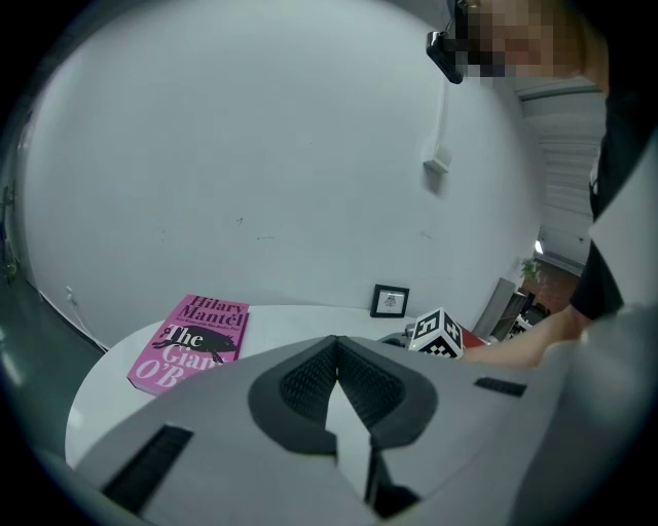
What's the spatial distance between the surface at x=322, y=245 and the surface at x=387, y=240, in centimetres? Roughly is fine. 21 centimetres
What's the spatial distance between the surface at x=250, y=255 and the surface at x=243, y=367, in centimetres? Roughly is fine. 39 centimetres
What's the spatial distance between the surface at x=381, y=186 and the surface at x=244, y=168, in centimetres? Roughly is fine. 38 centimetres
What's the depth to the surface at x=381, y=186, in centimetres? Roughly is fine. 42 centimetres
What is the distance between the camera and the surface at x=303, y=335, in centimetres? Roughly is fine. 35 centimetres
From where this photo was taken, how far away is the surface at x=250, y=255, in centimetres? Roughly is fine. 40 centimetres
